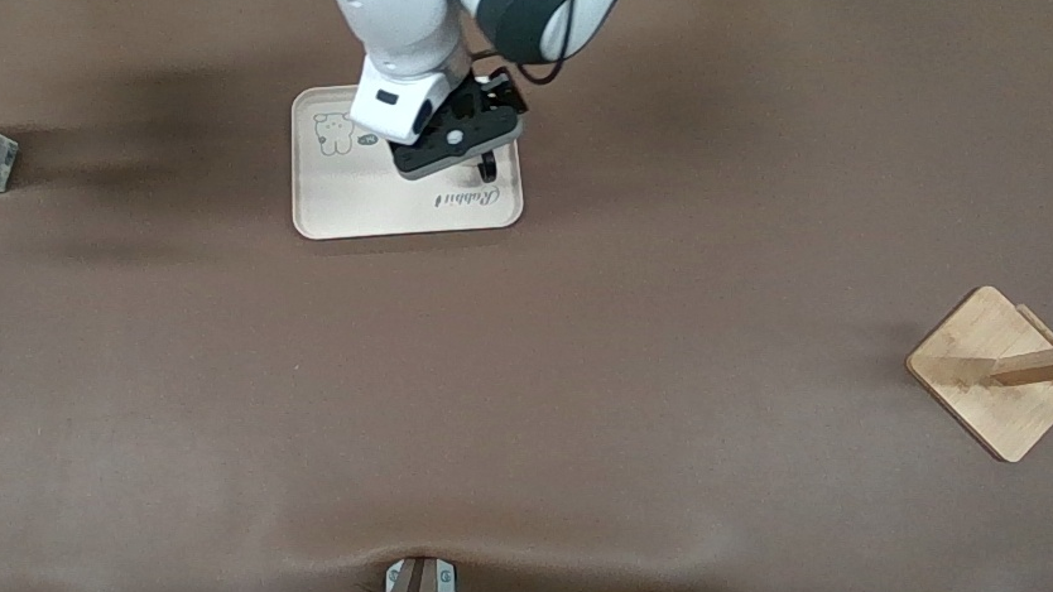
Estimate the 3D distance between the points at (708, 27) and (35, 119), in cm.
97.1
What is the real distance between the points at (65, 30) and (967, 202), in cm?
127.5
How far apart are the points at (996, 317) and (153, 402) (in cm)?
105.4
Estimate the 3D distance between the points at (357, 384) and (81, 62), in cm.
61.4
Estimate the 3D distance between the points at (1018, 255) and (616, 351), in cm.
54.2
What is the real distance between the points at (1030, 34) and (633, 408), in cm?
81.0
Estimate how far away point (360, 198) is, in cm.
111.9
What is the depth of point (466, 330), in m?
1.05
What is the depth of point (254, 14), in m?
1.23
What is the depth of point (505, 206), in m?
1.11
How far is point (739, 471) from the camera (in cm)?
98.7
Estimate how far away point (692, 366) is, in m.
1.03
